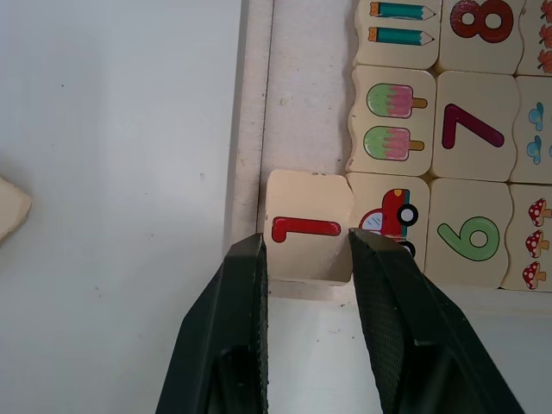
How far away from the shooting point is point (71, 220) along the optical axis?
0.373 feet

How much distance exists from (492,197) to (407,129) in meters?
0.037

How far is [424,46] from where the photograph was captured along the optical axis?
0.112 meters

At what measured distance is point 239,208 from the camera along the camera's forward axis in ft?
0.371

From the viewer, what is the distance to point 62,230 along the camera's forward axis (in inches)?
4.47

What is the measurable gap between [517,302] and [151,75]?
14.8 centimetres

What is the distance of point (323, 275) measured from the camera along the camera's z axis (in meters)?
0.099

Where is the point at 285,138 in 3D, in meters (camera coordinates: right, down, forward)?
(0.003, -0.023, 0.113)

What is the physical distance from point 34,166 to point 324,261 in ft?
0.332

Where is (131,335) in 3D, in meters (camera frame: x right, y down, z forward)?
(-0.049, 0.044, 0.114)

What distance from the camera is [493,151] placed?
112 millimetres

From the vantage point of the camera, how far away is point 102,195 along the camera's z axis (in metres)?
0.114

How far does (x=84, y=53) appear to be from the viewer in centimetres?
11.4

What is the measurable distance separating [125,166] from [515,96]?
0.133 meters

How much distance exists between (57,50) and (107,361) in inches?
4.21

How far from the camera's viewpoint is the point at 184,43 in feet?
0.376

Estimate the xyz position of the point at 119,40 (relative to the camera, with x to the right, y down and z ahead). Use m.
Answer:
(-0.053, -0.056, 0.114)

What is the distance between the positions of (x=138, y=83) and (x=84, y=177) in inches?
1.44
